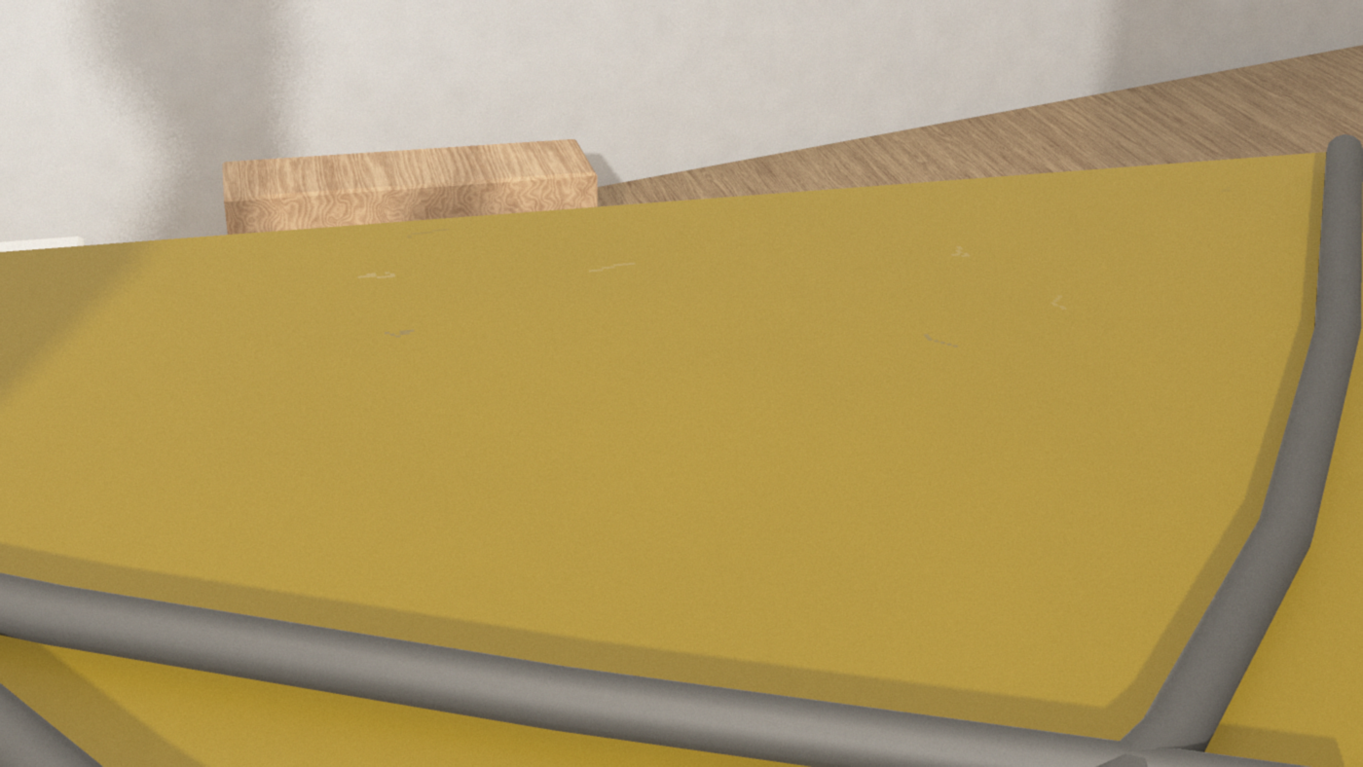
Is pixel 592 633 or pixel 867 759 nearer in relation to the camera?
pixel 867 759

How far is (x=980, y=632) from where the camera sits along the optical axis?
0.182 metres

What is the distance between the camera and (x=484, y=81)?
102.08 inches

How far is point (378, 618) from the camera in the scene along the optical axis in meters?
0.182

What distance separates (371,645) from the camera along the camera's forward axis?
0.547 feet

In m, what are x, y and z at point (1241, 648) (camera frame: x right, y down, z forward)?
(0.058, 0.027, 0.171)

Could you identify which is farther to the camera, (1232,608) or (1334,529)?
(1334,529)

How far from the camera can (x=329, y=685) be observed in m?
0.167

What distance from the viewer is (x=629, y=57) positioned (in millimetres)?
2708

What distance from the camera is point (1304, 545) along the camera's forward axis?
0.624 feet

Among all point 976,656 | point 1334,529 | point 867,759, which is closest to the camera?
point 867,759

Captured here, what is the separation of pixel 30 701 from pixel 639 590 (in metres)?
0.065

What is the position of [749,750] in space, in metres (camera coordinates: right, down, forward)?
(0.006, 0.035, 0.160)

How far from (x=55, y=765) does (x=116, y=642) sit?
0.022m

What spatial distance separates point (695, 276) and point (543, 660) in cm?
10.1

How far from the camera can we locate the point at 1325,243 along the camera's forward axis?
0.882ft

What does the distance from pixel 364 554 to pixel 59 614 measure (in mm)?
35

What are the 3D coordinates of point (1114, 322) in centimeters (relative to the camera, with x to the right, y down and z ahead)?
(6.6, -0.9, 25.2)

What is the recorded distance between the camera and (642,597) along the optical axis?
0.186 metres

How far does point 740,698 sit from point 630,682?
0.036ft

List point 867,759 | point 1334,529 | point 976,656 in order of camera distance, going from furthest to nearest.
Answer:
point 1334,529 > point 976,656 > point 867,759

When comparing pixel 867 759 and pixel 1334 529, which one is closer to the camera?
pixel 867 759
